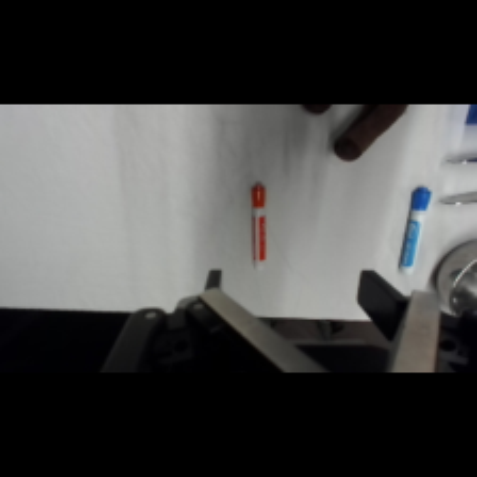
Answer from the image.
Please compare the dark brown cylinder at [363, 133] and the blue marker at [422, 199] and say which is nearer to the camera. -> The dark brown cylinder.
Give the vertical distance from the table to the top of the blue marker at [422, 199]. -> 1.6 cm.
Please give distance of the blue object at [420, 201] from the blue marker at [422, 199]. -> 0.3 cm.
